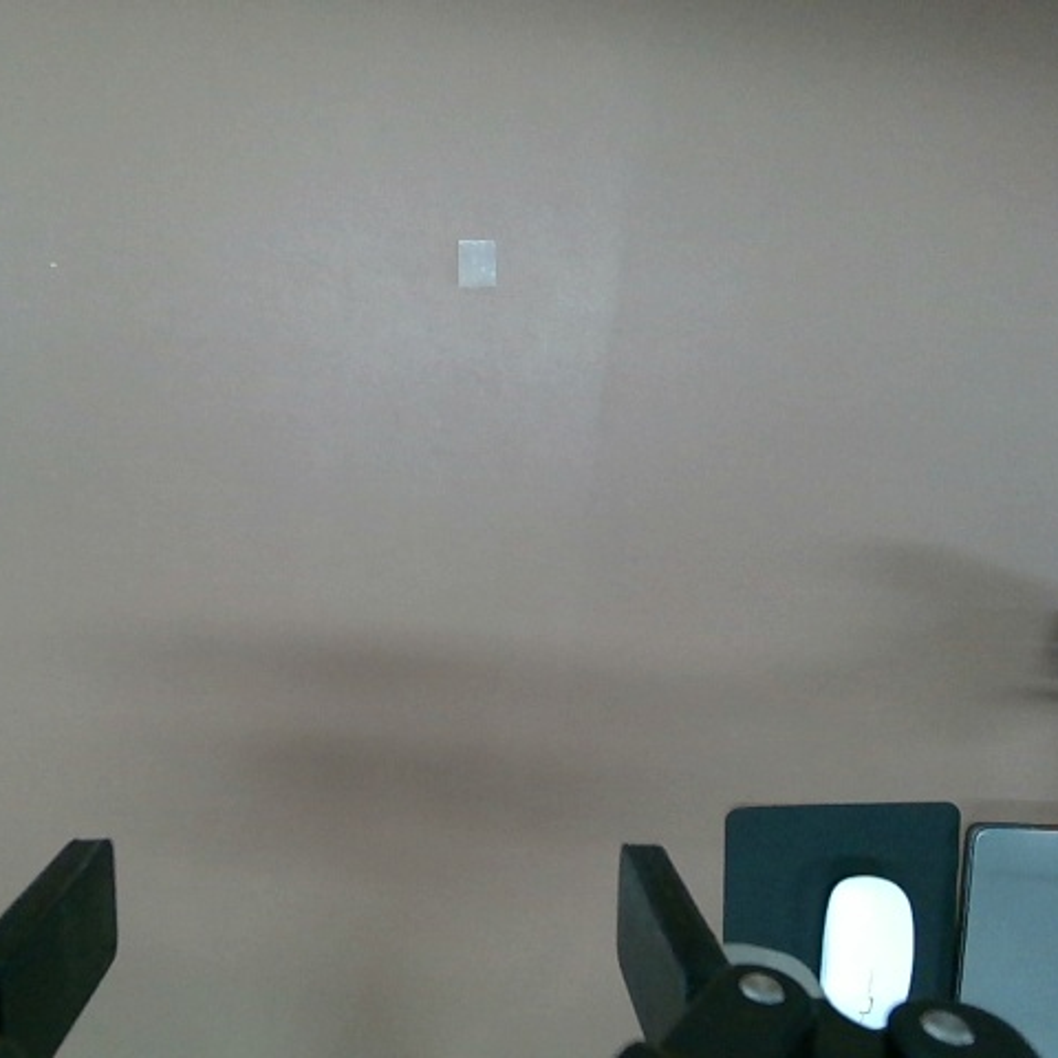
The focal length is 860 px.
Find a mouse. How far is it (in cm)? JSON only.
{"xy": [858, 973], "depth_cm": 58.0}
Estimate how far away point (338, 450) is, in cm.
56.9
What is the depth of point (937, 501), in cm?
56.4
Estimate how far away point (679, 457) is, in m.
0.56
